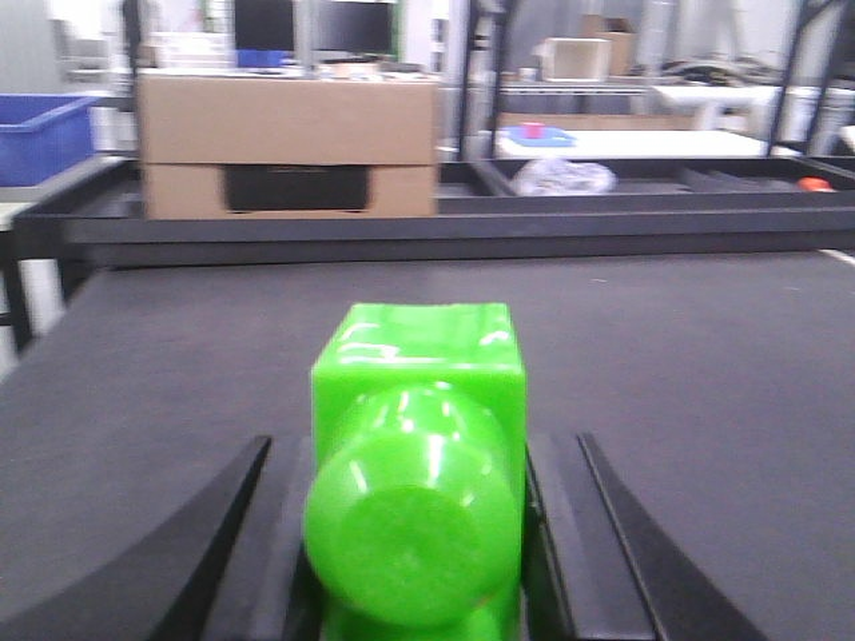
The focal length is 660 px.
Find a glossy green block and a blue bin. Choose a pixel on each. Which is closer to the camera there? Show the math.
Glossy green block: pixel (417, 441), depth ~ 9.0 cm
Blue bin: pixel (47, 134), depth ~ 150.5 cm
Compare the depths: 9.0 < 150.5
Answer: glossy green block
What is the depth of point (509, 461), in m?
0.10
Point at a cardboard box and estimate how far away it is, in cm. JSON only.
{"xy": [287, 139], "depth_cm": 100.3}
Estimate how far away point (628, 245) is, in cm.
112.5
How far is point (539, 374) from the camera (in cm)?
75.4
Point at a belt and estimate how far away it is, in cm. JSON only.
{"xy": [694, 361], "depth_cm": 79.5}
